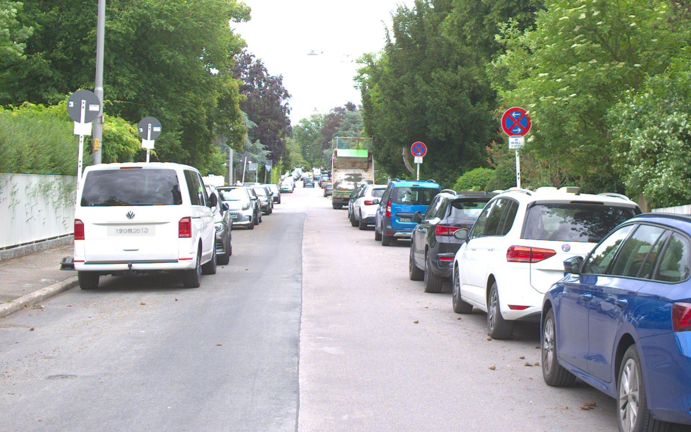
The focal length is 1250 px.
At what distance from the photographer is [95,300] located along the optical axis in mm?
17721

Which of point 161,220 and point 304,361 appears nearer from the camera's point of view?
point 304,361

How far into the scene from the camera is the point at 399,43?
62.3 metres

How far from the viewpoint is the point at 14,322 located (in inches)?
584

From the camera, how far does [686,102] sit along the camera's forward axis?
22.1m

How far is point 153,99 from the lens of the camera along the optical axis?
127 ft

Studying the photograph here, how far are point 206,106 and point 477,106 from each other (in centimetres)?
1475

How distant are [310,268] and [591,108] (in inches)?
242

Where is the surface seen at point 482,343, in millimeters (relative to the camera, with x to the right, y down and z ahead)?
(1454, 1351, 13368)

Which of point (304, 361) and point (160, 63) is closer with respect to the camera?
point (304, 361)

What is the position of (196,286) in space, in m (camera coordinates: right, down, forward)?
(-2.31, 1.09, 19.42)

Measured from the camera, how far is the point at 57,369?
35.7 ft

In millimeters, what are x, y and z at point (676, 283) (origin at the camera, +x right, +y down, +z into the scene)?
(1987, 401, 7525)

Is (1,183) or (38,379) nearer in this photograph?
(38,379)

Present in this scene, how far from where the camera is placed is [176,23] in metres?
36.3

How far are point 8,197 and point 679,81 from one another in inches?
485

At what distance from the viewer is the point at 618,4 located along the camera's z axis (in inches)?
906

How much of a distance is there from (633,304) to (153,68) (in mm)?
33339

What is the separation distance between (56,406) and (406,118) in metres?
50.1

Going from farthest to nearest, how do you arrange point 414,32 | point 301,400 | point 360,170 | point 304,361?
point 360,170
point 414,32
point 304,361
point 301,400

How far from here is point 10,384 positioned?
32.9ft

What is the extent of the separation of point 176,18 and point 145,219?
62.0ft

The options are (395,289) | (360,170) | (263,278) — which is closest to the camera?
(395,289)
